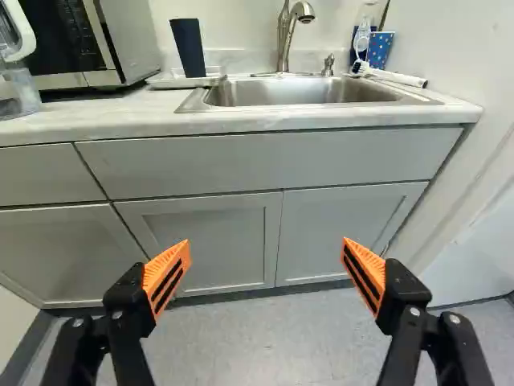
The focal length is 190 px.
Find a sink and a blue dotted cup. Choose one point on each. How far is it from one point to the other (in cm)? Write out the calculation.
Sink: at (289, 93), depth ≈ 77.3 cm
Blue dotted cup: at (381, 51), depth ≈ 74.1 cm
Offset in the image plane ≈ 38.9 cm
Depth offset = 77.3 - 74.1 = 3.2 cm
Straight-line distance = √(offset in the image plane² + depth offset²) = √(38.9² + 3.2²) = 39.0 cm
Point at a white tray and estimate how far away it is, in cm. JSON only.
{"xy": [169, 81], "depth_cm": 56.8}
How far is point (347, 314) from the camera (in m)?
0.860
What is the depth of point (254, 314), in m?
0.852
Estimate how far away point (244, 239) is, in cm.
67.1
